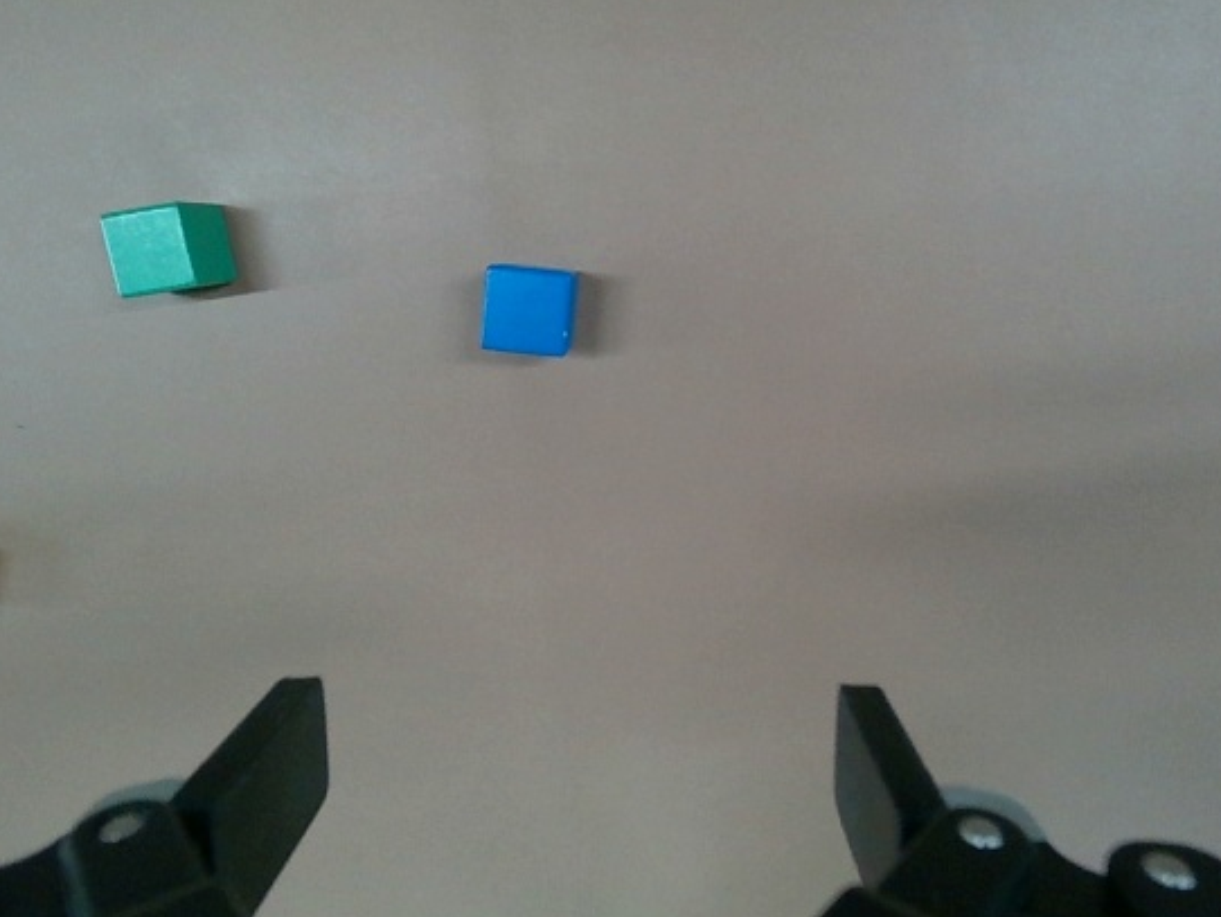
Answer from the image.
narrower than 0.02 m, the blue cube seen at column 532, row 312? Nope.
